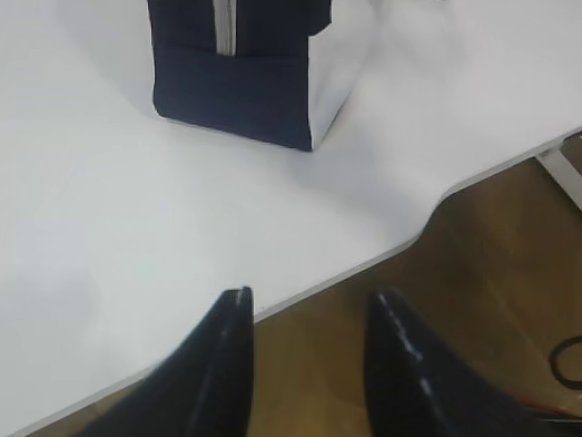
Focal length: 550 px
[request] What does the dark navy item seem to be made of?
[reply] It seems to be made of fabric.
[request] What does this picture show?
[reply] It shows a white tabletop with a dark navy item with a light strip at the top edge, seen from above two dark gripper fingers.
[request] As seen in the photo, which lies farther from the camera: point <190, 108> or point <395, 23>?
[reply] Point <395, 23>.
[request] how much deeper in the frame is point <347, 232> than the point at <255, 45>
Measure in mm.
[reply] 55 mm.
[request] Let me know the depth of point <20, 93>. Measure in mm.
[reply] 474 mm.
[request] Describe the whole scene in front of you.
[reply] A smooth white table fills most of the view, with a dark navy, fabric-looking item partly cut off by the top edge. Beyond the table's edge is a brown floor, with a dark looped cord and part of a pale metal-looking bar at the right. Your two dark, blurry gripper fingers reach in from the bottom.
